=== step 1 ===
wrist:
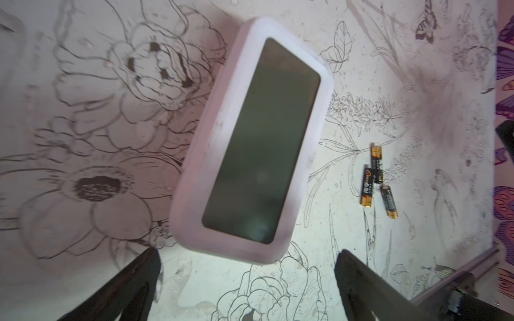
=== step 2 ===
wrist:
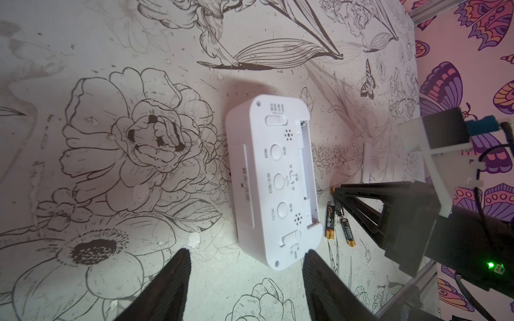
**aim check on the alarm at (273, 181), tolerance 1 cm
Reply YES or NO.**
NO

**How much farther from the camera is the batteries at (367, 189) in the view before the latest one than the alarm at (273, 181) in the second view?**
6.9 cm

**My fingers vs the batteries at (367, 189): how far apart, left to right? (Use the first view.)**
right 14.3 cm

